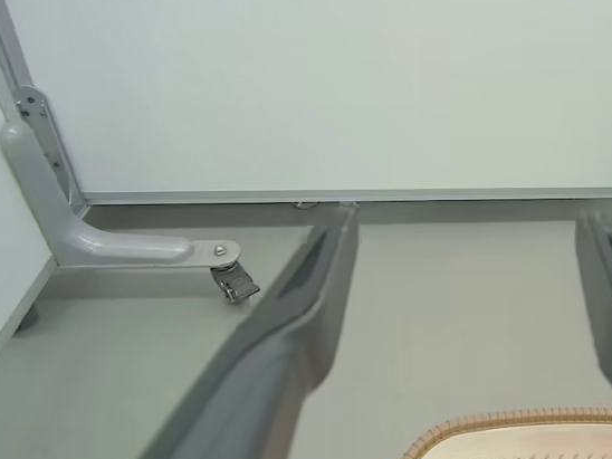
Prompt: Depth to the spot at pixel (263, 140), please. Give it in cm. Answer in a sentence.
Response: The spot at pixel (263, 140) has a depth from the camera of 77.3 cm.

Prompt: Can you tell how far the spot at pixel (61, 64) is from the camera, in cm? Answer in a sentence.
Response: Relative to the camera, the spot at pixel (61, 64) sits at a depth of 73.3 cm.

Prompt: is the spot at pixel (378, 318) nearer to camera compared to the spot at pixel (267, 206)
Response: yes

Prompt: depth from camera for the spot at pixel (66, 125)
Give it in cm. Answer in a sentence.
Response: In this image, the depth of the spot at pixel (66, 125) is roughly 78.7 cm.

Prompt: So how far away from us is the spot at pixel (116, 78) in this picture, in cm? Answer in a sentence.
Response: The scene depth at the spot at pixel (116, 78) is 73.7 cm.

